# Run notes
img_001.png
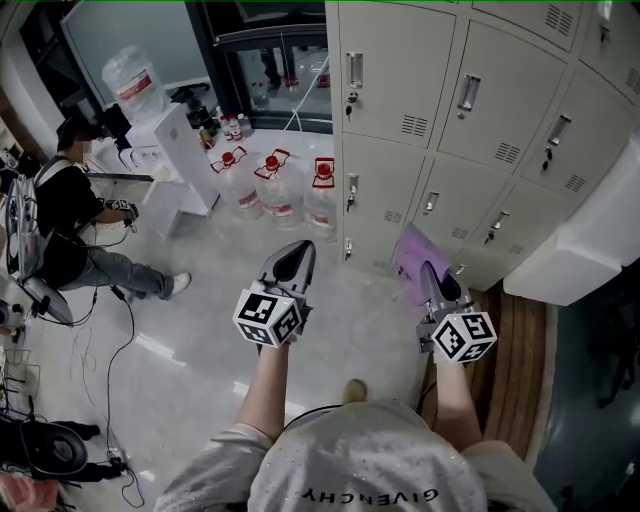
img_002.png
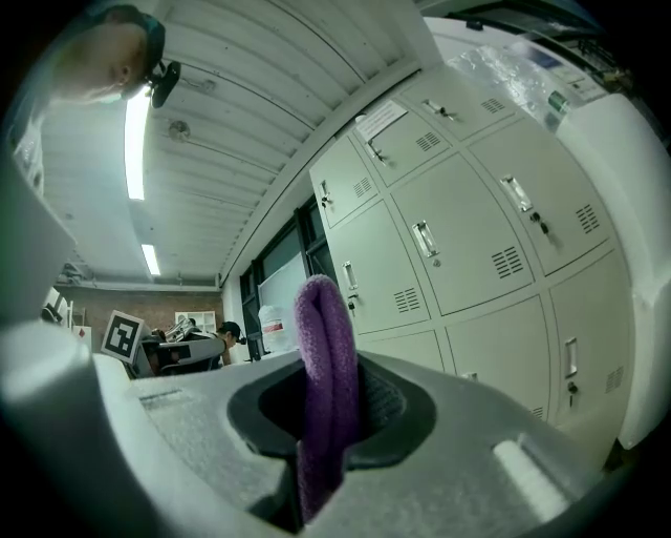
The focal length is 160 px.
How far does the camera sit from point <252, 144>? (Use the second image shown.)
137.3 cm

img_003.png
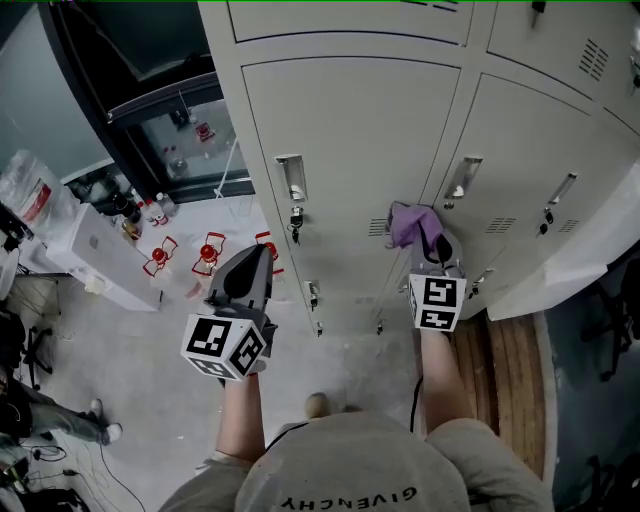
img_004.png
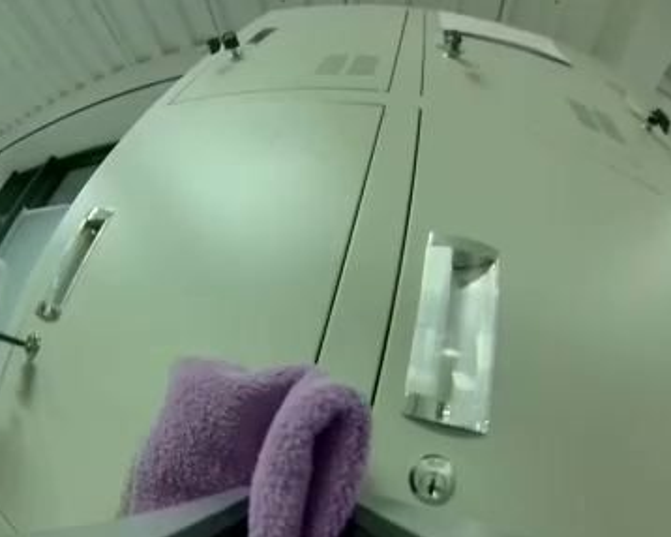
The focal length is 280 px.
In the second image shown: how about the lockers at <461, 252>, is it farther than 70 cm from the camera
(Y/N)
N

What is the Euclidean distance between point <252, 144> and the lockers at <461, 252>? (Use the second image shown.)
210.0 cm

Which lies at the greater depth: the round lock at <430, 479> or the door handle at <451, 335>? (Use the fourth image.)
the door handle

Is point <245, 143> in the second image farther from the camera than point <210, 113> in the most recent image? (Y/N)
Y

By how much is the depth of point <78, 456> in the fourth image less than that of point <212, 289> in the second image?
374.1 cm

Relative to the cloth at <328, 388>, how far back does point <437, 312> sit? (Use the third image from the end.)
31.8 cm

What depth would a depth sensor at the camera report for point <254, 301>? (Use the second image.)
320.5 cm

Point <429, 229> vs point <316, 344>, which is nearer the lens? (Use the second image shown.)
point <316, 344>

